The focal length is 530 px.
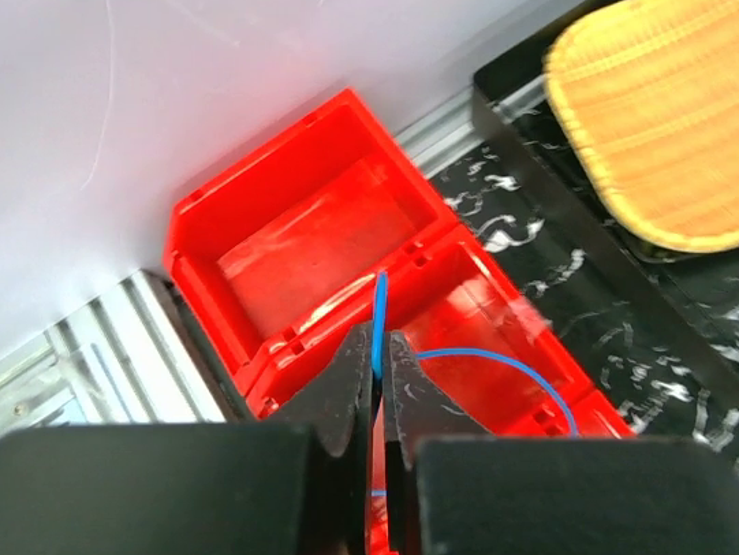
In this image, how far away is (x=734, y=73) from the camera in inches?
14.34

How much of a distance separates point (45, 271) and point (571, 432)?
0.344 metres

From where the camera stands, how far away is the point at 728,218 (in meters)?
0.326

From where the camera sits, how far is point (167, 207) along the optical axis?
1.225ft

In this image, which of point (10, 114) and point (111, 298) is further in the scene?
point (111, 298)

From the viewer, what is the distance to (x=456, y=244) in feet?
1.028

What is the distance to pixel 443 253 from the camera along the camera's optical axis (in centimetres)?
31.5

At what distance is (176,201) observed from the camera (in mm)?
374

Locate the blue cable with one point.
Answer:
(381,300)

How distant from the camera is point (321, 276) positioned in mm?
403

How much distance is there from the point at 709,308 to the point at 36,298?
471 mm

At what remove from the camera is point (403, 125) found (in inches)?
17.17

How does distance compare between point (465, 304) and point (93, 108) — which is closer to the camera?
point (93, 108)

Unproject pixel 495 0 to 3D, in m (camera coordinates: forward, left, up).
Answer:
(0.380, -0.091, 0.201)

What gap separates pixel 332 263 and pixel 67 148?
0.187 metres

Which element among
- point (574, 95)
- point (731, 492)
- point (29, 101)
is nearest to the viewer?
point (731, 492)

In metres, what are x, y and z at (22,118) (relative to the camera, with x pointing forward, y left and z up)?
(0.256, 0.165, 0.076)

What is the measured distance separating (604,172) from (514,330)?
0.124 m
